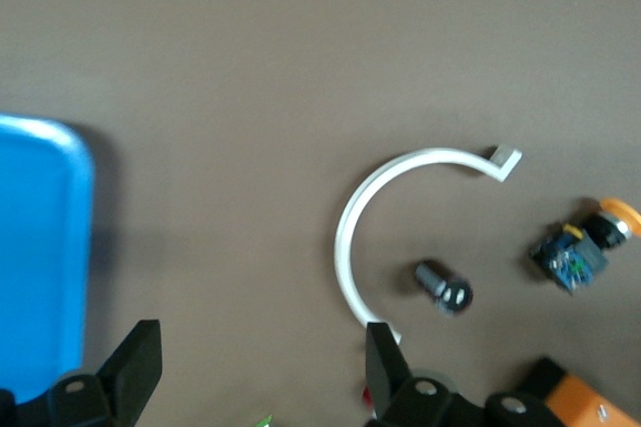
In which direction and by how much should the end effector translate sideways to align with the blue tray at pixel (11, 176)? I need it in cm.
Left 20.5 cm.

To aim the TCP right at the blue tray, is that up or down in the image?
Up.

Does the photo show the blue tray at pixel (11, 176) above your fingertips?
Yes.

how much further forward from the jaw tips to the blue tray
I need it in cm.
17.1 cm.

